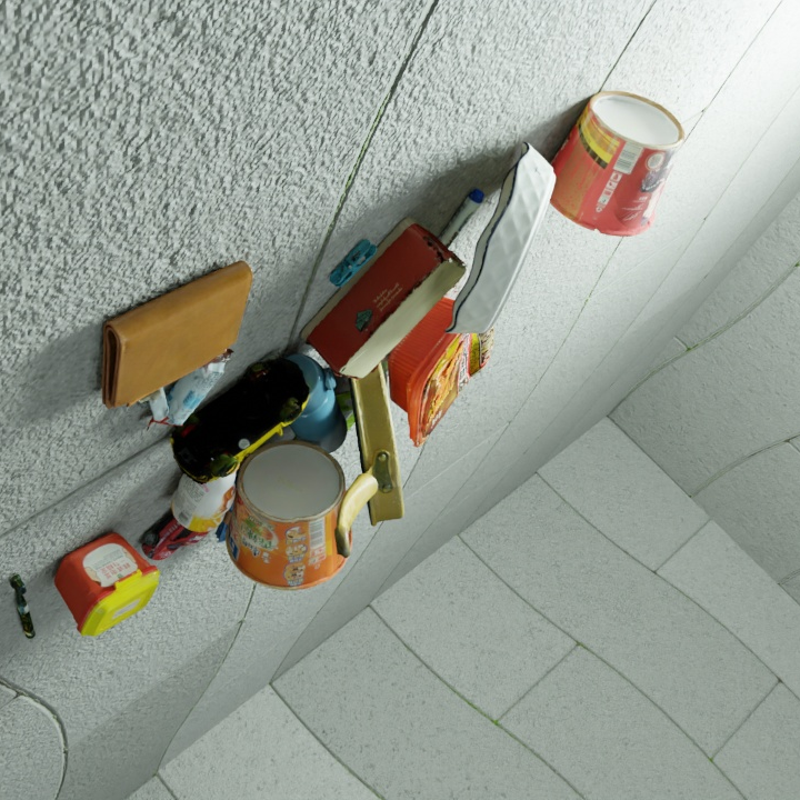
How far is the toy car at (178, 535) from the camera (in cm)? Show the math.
Opposite edges: (143, 554), (225, 525)
Physical span ~ 10.2 cm
Span in pixels = sqrt((225 - 143)**2 + (554 - 525)**2) = 87 px
Focal length ~ 1020 px
Depth = focal length * physical span / span in pixels = 1020 * 10.2 / 87 = 119.6 cm
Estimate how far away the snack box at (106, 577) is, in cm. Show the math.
Opposite edges: (71, 615), (156, 567)
Physical span ~ 10.3 cm
Span in pixels = sqrt((156 - 71)**2 + (615 - 567)**2) = 98 px
Depth = focal length * physical span / span in pixels = 1020 * 10.3 / 98 = 107.2 cm
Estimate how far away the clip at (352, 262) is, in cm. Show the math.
Opposite edges: (331, 283), (372, 242)
Physical span ~ 5.6 cm
Span in pixels = sqrt((372 - 331)**2 + (283 - 242)**2) = 58 px
Depth = focal length * physical span / span in pixels = 1020 * 5.6 / 58 = 98.5 cm
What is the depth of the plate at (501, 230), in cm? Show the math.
Opposite edges: (542, 155), (465, 334)
Physical span ~ 20.0 cm
Span in pixels = sqrt((542 - 465)**2 + (334 - 155)**2) = 195 px
Depth = focal length * physical span / span in pixels = 1020 * 20.0 / 195 = 104.6 cm
